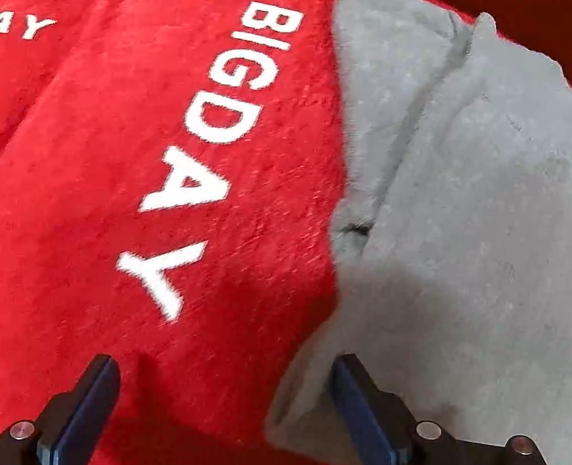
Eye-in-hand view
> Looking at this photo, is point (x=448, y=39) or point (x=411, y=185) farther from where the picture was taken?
point (x=448, y=39)
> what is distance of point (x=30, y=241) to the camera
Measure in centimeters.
14.6cm
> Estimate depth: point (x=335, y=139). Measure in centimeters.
16.7cm
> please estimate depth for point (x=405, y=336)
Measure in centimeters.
12.3cm
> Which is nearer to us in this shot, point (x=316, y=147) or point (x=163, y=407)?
point (x=163, y=407)
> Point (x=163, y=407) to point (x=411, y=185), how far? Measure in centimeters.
13.9cm
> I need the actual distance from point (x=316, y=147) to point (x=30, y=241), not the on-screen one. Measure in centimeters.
15.2cm
